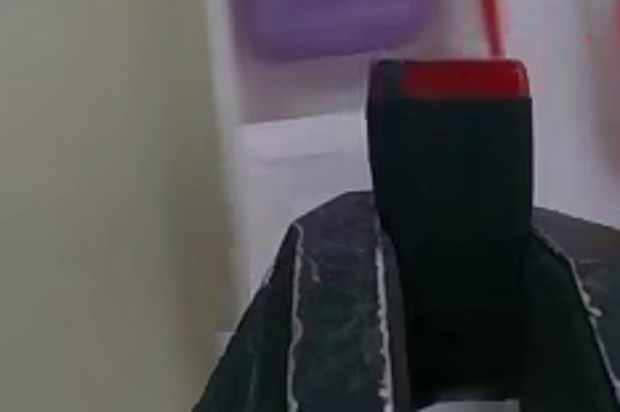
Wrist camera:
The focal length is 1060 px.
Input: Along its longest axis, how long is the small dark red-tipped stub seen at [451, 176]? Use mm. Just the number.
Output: 28
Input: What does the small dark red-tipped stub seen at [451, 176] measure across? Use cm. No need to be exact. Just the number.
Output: 1
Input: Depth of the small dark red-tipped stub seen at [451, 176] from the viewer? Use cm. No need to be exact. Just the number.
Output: 9
